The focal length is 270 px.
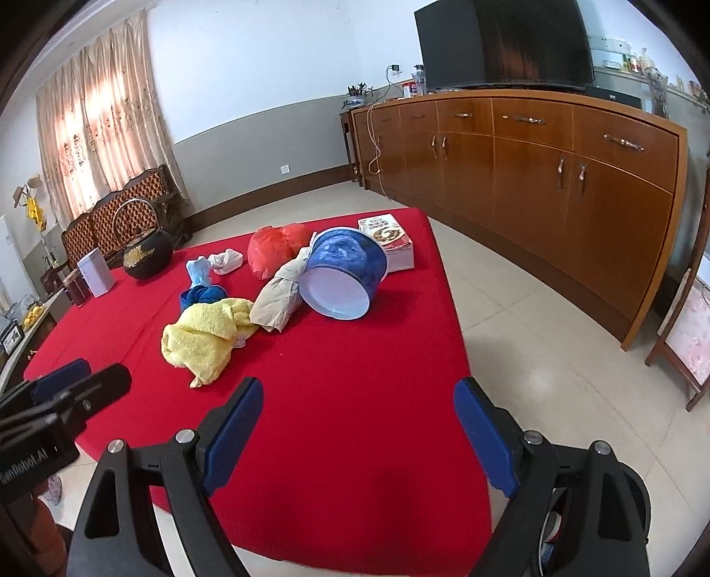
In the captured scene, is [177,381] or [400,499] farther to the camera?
[177,381]

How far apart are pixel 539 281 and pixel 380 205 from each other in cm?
131.3

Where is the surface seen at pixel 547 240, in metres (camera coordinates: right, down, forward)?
(0.733, -0.247, 0.838)

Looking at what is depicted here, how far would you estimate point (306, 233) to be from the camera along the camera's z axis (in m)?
0.381

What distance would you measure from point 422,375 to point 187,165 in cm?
292.6

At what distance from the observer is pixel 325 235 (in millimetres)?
259

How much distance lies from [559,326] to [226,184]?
2.887 meters

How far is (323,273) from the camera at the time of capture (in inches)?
9.26

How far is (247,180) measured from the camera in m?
2.415

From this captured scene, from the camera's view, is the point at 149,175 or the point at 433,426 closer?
the point at 433,426

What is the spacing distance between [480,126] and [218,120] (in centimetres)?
236.0

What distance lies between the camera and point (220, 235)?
2150 mm

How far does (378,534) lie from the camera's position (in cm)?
11.5

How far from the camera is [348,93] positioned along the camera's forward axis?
7.155 feet

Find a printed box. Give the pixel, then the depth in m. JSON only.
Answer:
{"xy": [391, 242], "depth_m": 0.319}

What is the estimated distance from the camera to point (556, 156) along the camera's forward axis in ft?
2.092

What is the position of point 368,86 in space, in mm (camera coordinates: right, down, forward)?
(115, -2213, 2101)

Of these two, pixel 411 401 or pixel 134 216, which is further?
pixel 134 216
